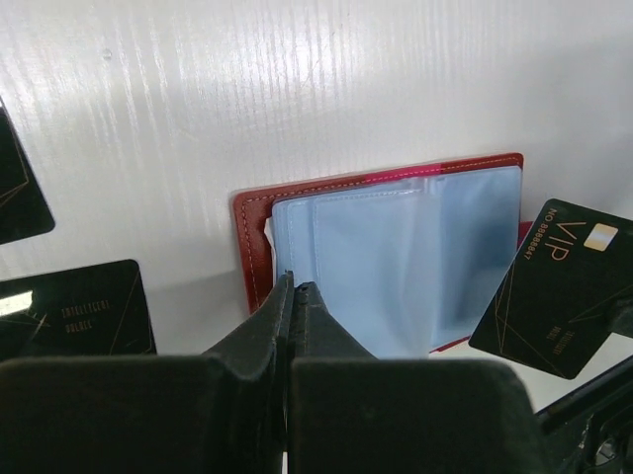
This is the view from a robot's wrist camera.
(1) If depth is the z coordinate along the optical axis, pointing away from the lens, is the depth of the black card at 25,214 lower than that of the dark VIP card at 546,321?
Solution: yes
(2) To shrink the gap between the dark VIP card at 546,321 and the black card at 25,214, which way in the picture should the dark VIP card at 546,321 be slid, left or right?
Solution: left
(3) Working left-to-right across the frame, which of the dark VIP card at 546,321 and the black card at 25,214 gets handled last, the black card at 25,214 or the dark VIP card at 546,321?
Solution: the dark VIP card
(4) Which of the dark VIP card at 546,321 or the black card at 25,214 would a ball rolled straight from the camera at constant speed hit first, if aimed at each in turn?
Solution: the black card
